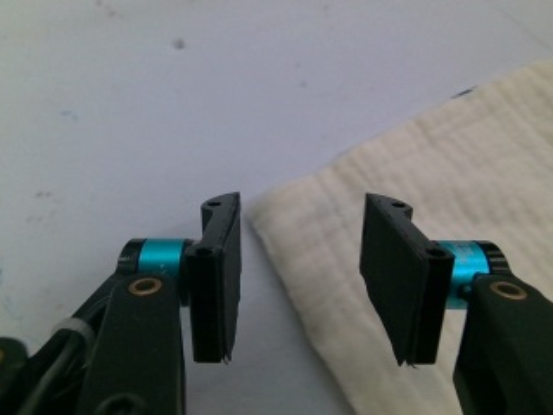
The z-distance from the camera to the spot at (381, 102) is 0.17 m.
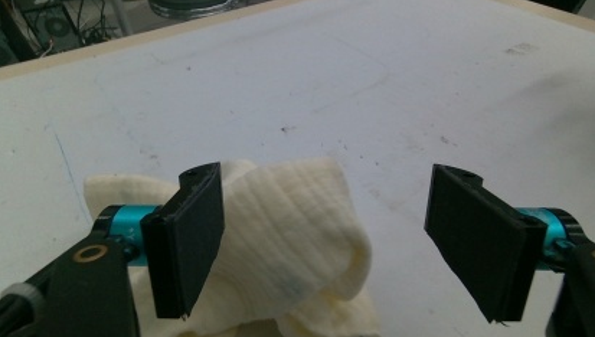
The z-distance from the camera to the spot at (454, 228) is 0.09 m.
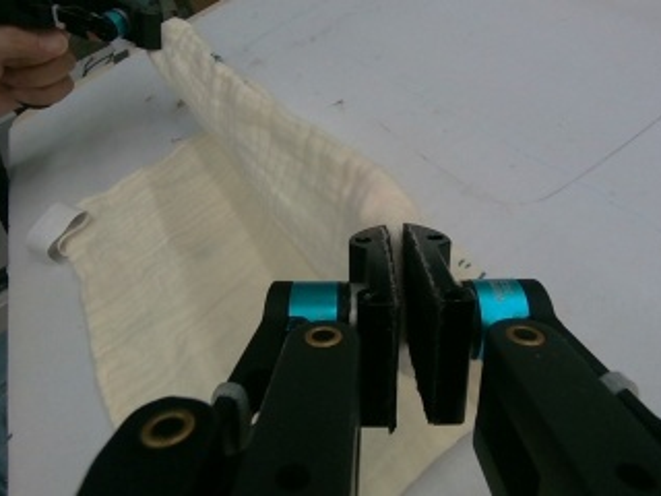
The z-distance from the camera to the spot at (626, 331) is 0.16 m.
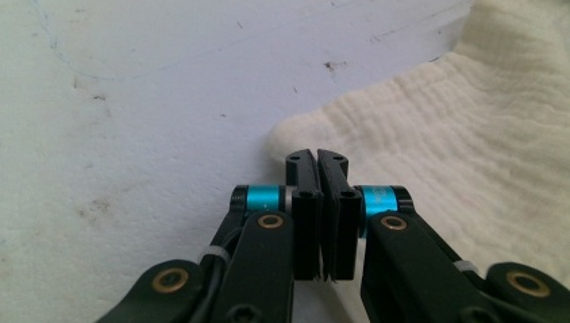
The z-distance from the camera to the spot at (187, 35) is 0.16 m.
